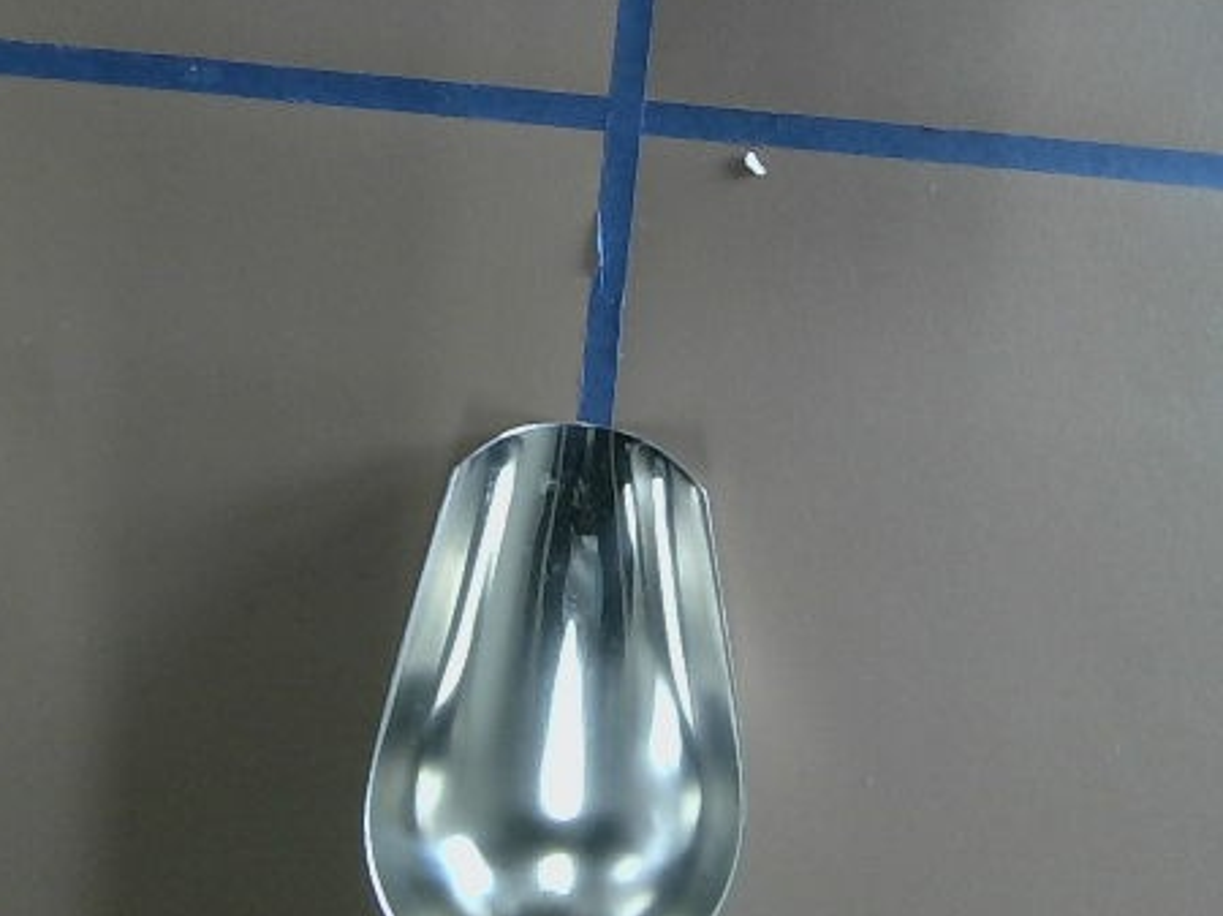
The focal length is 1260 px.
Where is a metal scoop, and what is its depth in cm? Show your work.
Pixel: (555, 808)
Edges: (390, 703), (732, 703)
Apparent size = 732 - 390 = 342 px
Physical size ~ 9.2 cm
Depth = focal length * physical size / apparent size = 1260 * 9.2 / 342 = 33.9 cm
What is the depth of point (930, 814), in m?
0.363
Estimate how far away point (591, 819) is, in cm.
33.0
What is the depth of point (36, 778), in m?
0.357
